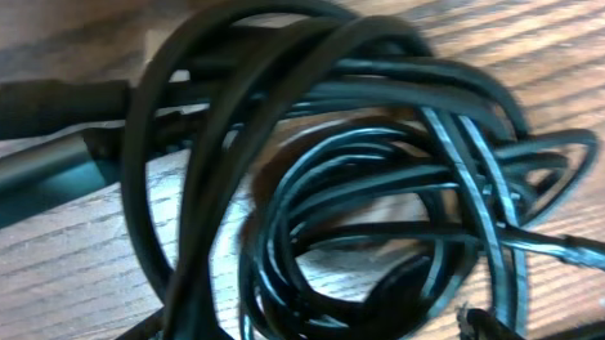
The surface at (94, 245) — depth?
5.0 in
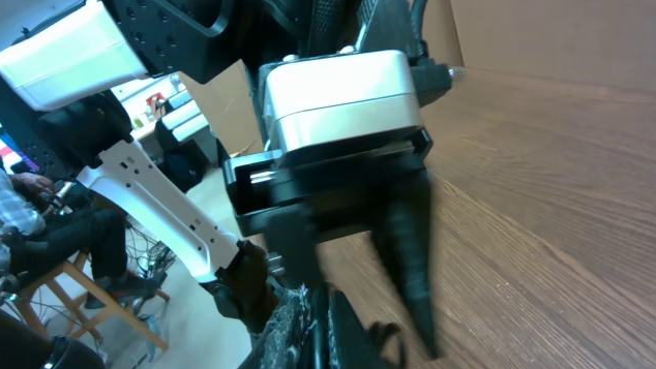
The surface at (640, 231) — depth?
16.4 in
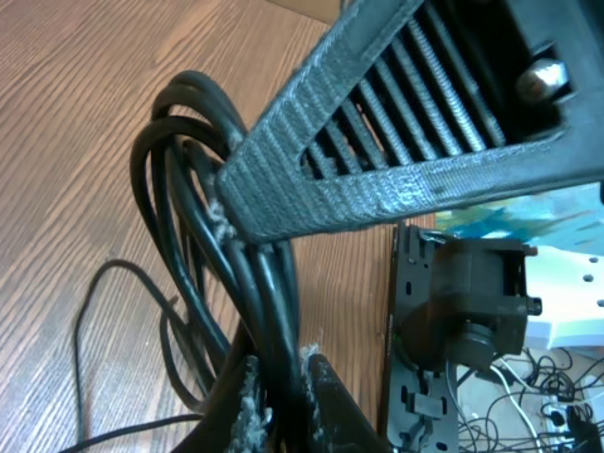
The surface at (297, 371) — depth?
3.3 in
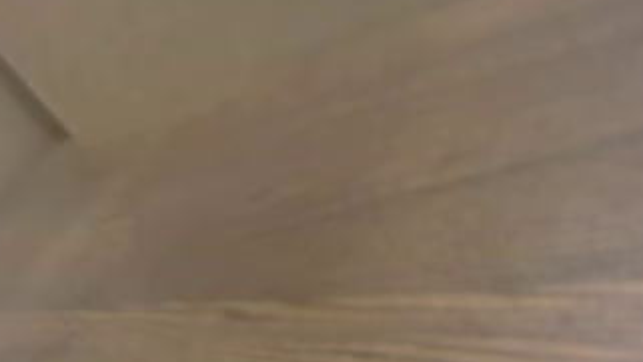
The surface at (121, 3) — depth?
32.6 in
